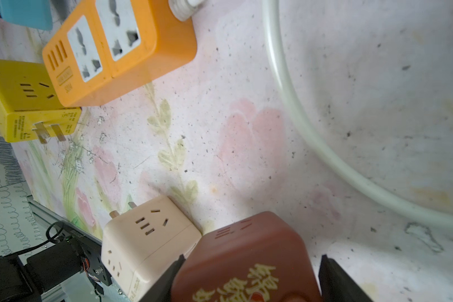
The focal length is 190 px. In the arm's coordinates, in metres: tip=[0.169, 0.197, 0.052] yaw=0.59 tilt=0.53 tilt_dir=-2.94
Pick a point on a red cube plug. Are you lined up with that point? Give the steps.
Red cube plug: at (247, 260)
Spot straight below the gripper: (283, 224)
Error right in the picture ≈ 0.009 m, ignoring height (the point only appears left of the landing spot because of the viewpoint)
Error up in the picture ≈ 0.025 m, ignoring height (the point only appears below the landing spot because of the viewpoint)
Picture right, in the arm's axes = (cos(yaw), sin(yaw)) = (cos(0.59), sin(0.59)) = (0.831, 0.556)
Picture up, in the arm's axes = (-sin(yaw), cos(yaw)) = (-0.556, 0.831)
Move = error right × picture right + error up × picture up = 0.009 × (0.831, 0.556) + 0.025 × (-0.556, 0.831) = (-0.006, 0.026) m
Goal = tip + move = (0.169, 0.197) + (-0.006, 0.026) = (0.163, 0.223) m
Distance to move = √((-0.006)² + 0.026²) = 0.027 m
Lined up (within 0.02 m)? 0.027 ≥ 0.02, so no
